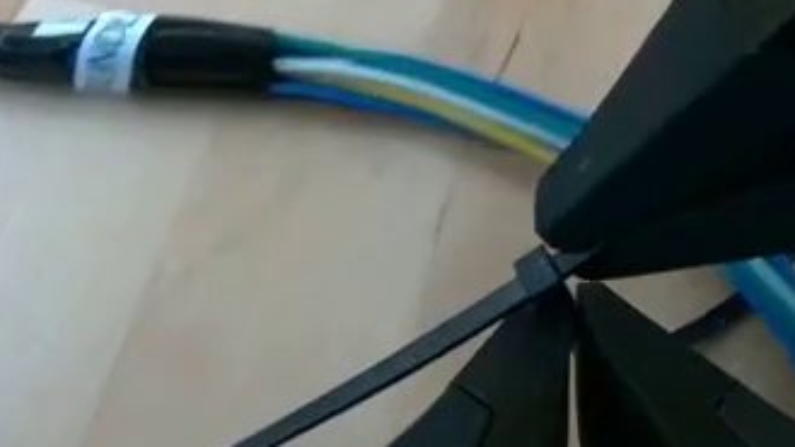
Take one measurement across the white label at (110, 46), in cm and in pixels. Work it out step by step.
Physical size ≈ 1.7 cm
Endpoints: (96, 90), (122, 12)
Apparent size = √((122 - 96)² + (90 - 12)²) = 82 px
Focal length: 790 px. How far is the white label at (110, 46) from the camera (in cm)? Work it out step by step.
Depth = focal length × physical size / apparent size = 790 × 1.7 / 82 = 16.4 cm
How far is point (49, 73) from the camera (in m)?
0.154
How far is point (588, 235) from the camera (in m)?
0.098
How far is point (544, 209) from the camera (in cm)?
10.0
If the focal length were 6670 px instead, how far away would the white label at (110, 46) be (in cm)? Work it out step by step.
Depth = focal length × physical size / apparent size = 6670 × 1.7 / 82 = 138.3 cm
